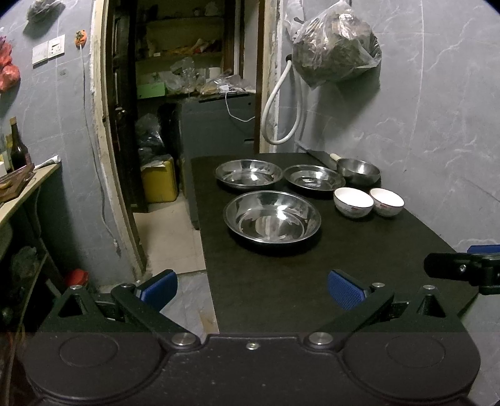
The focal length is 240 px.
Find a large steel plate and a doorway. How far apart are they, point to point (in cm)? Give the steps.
Large steel plate: pixel (272, 219), depth ~ 42.7 cm
Doorway: pixel (187, 106), depth ~ 118.3 cm
Offset across the image ~ 72.7 cm
Depth offset = 118.3 - 42.7 = 75.6 cm
Straight-line distance = sqrt(offset across the image**2 + depth offset**2) = sqrt(72.7**2 + 75.6**2) = 104.9 cm
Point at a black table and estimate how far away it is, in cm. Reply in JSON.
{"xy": [281, 290], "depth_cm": 30.0}
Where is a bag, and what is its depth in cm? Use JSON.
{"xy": [336, 58], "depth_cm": 49.2}
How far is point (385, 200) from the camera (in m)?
0.48
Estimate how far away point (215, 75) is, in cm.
182.5
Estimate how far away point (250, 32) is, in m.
1.41
